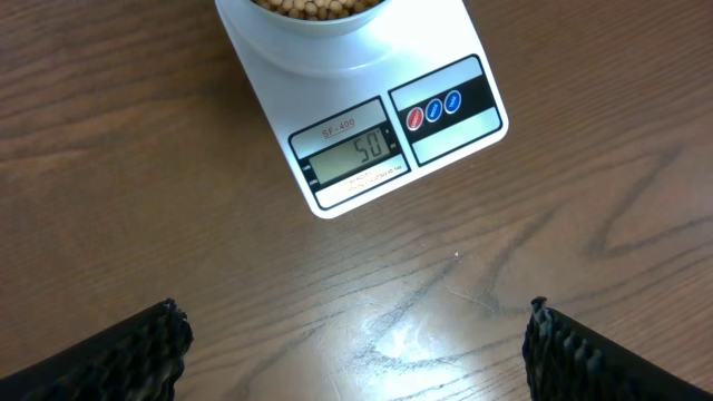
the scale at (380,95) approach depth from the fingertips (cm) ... 17.4
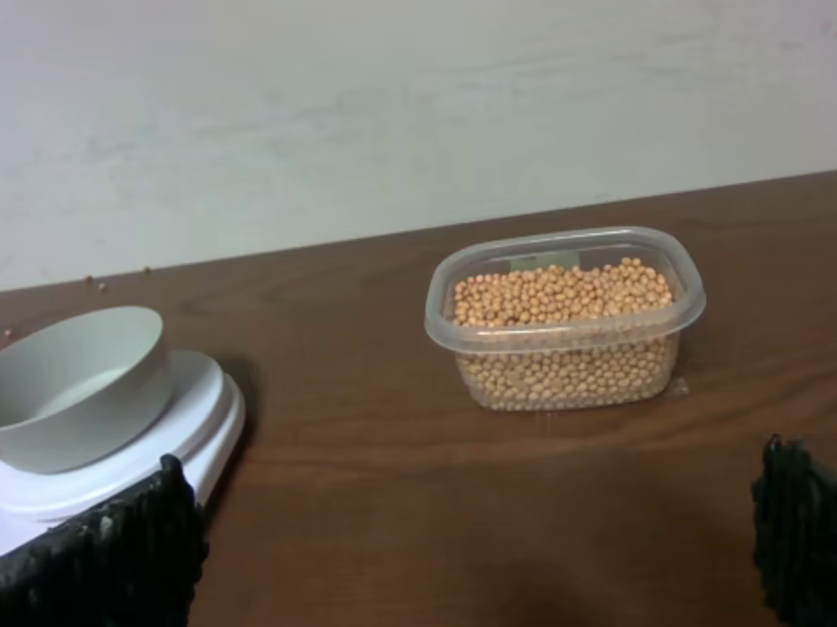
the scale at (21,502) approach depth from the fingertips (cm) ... 16.3
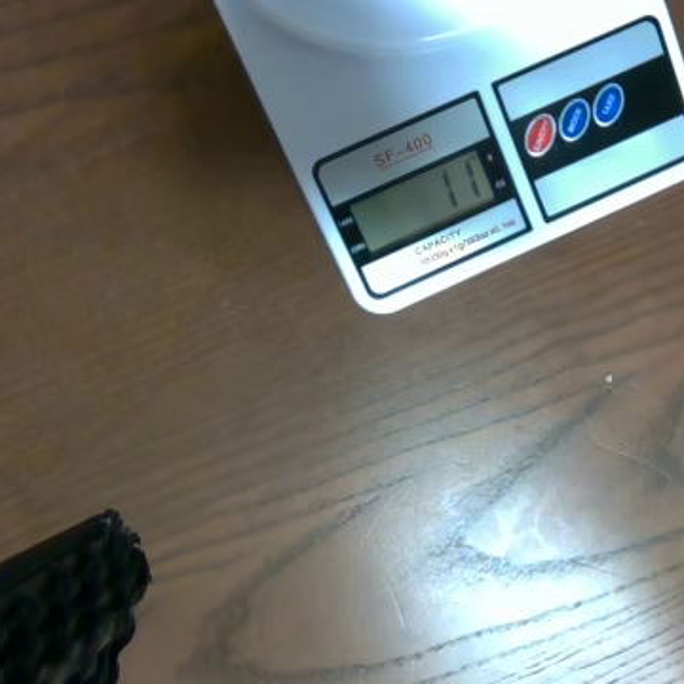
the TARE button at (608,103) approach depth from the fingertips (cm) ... 17.8
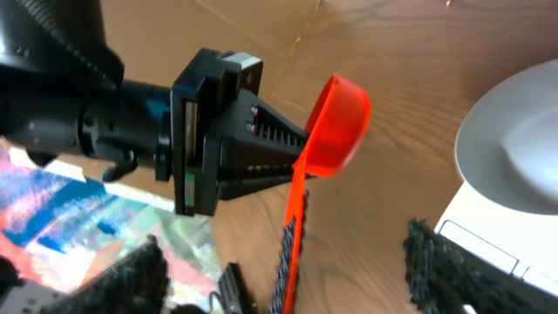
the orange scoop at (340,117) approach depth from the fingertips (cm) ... 8.2
